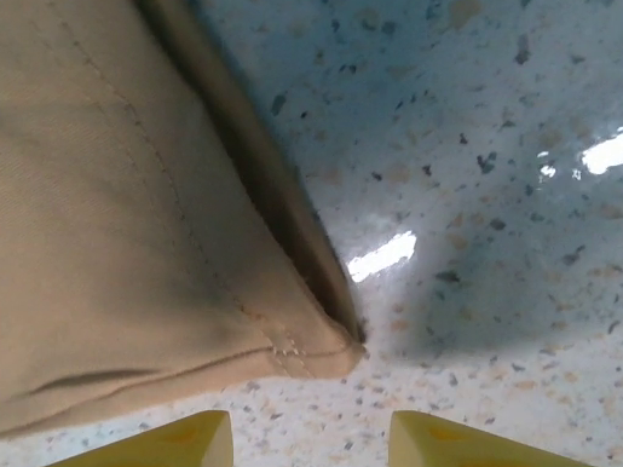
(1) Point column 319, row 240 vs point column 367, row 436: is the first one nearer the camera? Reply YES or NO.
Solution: YES
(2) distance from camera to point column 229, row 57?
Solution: Somewhere near 0.074 m.
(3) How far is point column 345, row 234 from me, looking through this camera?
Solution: I'd say 0.087 m.
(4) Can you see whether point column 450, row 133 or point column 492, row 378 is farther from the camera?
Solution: That's point column 492, row 378.
